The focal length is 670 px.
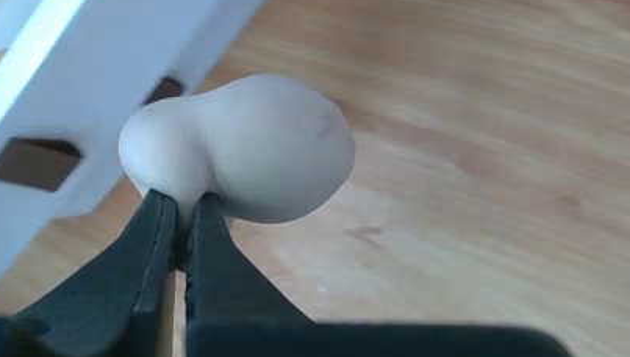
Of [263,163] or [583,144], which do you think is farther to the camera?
[583,144]

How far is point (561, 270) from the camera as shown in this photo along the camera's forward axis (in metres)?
0.377

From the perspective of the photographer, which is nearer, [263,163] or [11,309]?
[263,163]

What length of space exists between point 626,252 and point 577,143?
0.058m

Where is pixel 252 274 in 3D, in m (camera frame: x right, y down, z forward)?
(-0.009, 0.013, 0.094)

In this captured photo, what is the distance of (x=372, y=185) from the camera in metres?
0.410

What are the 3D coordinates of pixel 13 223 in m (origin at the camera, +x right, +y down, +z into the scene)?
(-0.134, 0.021, 0.286)

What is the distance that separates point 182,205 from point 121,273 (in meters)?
0.038

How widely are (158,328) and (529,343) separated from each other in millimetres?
47

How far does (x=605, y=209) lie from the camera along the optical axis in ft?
1.211

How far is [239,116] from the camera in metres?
0.138

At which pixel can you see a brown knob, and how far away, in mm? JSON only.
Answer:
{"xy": [38, 160], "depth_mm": 255}

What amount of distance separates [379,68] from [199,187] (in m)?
0.287

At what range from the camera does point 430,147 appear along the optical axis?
39.8cm

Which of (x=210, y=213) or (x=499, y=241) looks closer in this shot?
(x=210, y=213)

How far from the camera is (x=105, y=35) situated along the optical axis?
23.4 centimetres

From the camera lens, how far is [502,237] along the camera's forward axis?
0.387 m

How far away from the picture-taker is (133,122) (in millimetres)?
138

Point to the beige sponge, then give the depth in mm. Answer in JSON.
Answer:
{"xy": [250, 144], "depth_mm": 137}
